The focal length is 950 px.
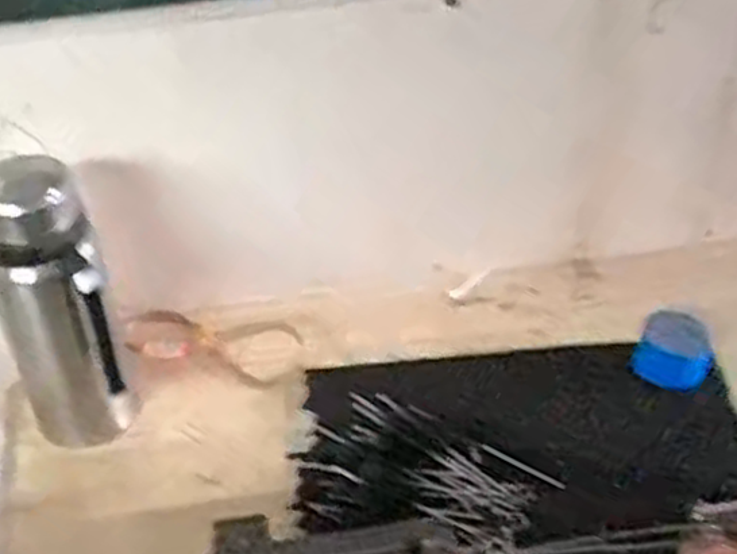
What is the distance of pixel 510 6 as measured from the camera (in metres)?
0.697

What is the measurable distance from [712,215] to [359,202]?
29.7 centimetres

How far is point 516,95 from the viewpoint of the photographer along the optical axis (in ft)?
2.460

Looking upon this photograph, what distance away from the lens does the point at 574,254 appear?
85.0 cm

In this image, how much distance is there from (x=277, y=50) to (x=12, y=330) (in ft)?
0.914

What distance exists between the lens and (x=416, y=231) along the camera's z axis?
82.5 centimetres

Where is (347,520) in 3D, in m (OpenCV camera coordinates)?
(-0.013, 0.152, 0.589)

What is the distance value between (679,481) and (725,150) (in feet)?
0.942

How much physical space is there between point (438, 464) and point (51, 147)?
36.5 centimetres

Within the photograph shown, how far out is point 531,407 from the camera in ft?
2.289

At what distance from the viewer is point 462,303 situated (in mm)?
822

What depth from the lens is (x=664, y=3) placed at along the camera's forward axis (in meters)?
0.708

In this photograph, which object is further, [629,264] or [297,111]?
[629,264]

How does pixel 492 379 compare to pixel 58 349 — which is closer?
pixel 58 349

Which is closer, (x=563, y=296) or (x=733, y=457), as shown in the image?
(x=733, y=457)

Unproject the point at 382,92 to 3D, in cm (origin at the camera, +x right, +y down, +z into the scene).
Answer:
(1.0, -14.1, 74.3)

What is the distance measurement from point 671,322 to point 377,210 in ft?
0.818

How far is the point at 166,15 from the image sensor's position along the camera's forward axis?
0.679m

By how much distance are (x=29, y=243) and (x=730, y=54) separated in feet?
1.725

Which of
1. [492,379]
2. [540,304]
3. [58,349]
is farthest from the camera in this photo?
[540,304]

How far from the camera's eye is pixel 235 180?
0.776m

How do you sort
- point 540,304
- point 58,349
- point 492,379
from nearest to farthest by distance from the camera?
point 58,349 → point 492,379 → point 540,304

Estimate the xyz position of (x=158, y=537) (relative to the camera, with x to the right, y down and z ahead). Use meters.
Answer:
(-0.147, 0.182, 0.650)
